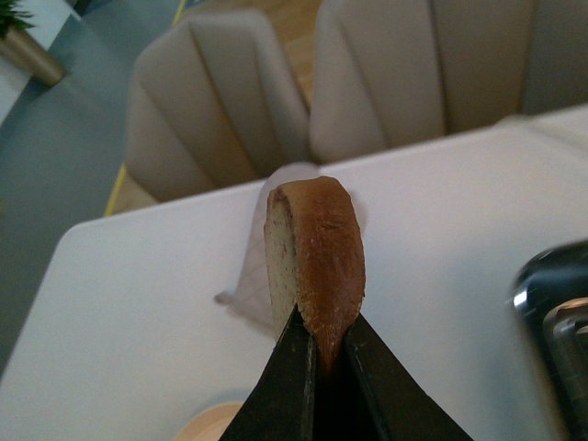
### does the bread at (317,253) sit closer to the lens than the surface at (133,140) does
yes

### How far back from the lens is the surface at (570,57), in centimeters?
53.8

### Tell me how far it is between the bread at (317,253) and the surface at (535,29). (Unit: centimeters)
66.8

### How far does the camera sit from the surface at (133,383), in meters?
0.538

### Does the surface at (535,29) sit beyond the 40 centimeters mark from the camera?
yes

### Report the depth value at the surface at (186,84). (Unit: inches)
30.4

